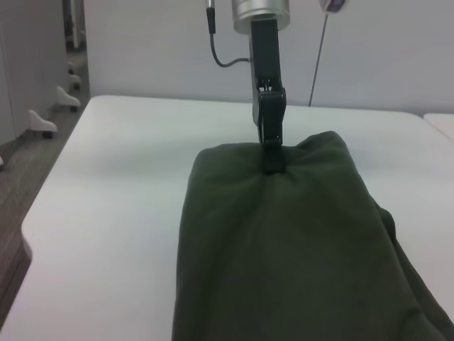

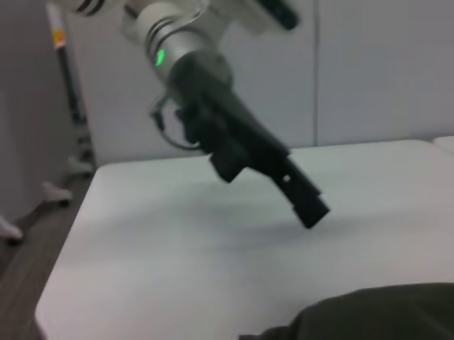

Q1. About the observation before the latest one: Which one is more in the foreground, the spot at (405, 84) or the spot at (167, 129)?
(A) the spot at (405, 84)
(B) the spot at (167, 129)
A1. B

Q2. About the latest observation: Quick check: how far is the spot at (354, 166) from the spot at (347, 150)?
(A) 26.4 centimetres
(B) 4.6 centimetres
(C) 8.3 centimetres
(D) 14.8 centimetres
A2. C

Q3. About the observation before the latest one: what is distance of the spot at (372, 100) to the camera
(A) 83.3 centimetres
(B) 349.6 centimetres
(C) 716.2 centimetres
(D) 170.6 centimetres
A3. A

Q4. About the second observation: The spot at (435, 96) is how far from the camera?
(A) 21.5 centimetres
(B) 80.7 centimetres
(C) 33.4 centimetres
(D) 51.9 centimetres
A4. B

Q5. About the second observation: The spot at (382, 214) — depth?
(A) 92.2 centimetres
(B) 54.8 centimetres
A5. B

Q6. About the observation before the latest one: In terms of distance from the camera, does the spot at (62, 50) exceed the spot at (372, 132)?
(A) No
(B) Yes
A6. B

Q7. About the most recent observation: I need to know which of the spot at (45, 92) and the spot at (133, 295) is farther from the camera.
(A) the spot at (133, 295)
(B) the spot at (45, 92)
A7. B

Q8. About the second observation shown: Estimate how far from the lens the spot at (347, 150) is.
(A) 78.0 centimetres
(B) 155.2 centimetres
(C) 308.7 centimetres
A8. A

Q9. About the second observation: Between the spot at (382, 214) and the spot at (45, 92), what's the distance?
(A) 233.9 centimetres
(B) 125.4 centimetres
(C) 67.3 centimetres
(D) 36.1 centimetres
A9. A

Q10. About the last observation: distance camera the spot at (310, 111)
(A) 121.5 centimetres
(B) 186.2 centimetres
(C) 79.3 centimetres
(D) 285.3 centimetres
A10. C

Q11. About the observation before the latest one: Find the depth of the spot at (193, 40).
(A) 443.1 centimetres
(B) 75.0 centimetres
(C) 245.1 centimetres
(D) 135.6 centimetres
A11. B

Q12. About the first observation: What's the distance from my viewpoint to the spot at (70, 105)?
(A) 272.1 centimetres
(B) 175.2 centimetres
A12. A

